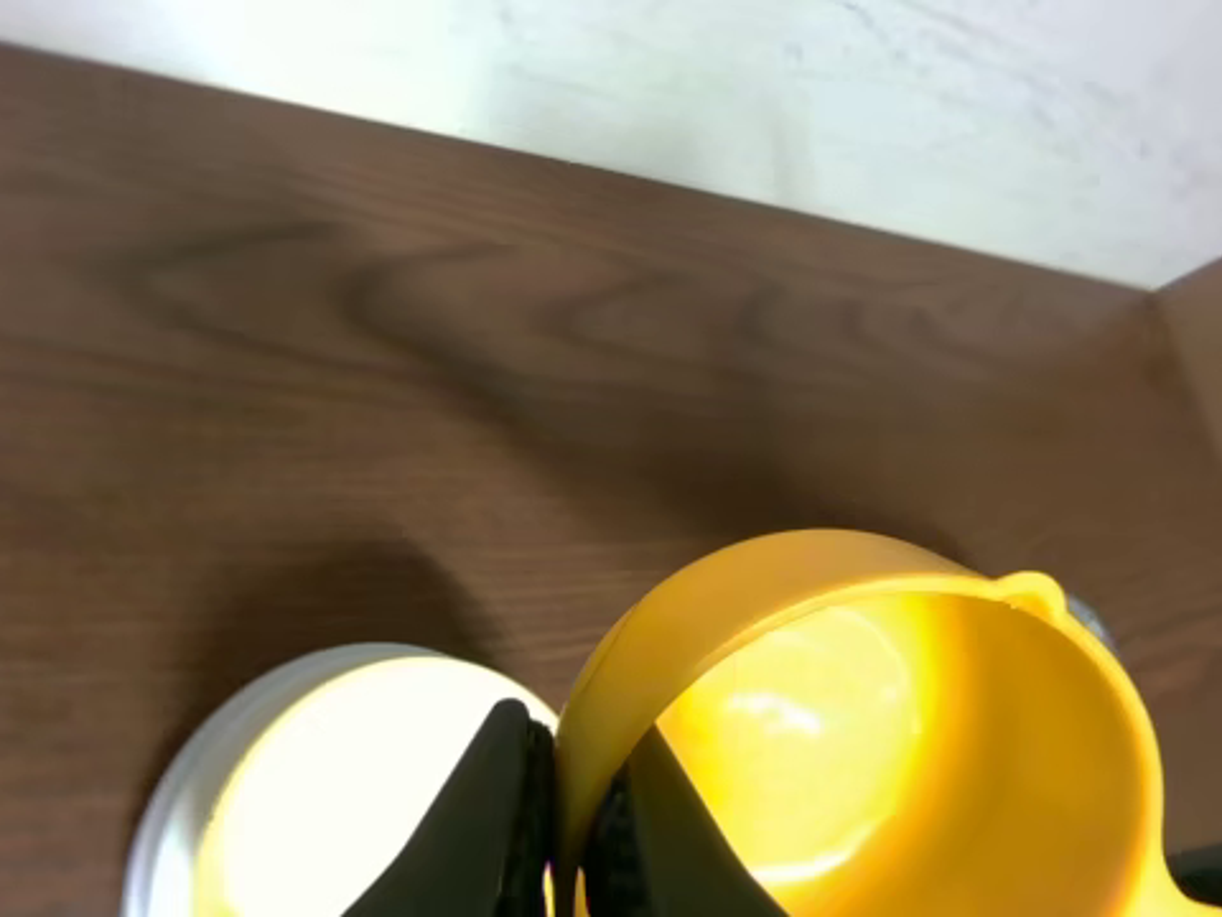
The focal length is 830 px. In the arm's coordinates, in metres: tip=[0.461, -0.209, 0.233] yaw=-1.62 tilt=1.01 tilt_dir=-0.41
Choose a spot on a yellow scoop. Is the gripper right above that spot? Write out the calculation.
Yellow scoop: at (889, 701)
Where the gripper would land: (281, 808)
Gap right in the picture ≈ 0.055 m
Gap up in the picture ≈ 0.011 m
Picture right, in the arm's axes = (cos(yaw), sin(yaw)) = (cos(-1.62), sin(-1.62)) = (-0.049, -0.999)
Picture up, in the arm's axes = (-sin(yaw), cos(yaw)) = (0.999, -0.049)
Move = gap right × picture right + gap up × picture up = 0.055 × (-0.049, -0.999) + 0.011 × (0.999, -0.049) = (0.008, -0.055) m
Goal = tip + move = (0.461, -0.209) + (0.008, -0.055) = (0.469, -0.264) m
Distance to move = √(0.008² + (-0.055)²) = 0.056 m
Lined up (within 0.02 m)? 0.056 ≥ 0.02, so no
